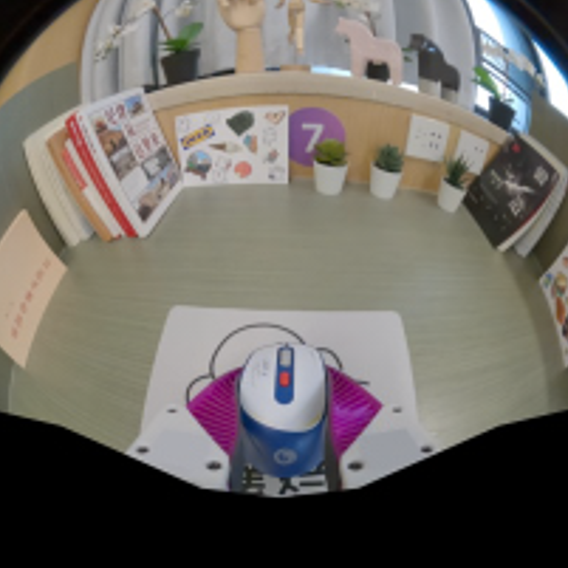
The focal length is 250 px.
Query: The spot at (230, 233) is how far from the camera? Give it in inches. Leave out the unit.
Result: 13.8
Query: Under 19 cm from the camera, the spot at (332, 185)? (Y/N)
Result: N
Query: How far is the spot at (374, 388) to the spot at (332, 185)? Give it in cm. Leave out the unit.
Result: 32.9
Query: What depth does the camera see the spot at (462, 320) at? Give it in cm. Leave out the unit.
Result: 24.8
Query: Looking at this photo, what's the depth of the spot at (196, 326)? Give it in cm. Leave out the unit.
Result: 25.3
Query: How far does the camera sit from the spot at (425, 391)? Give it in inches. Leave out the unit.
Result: 7.9
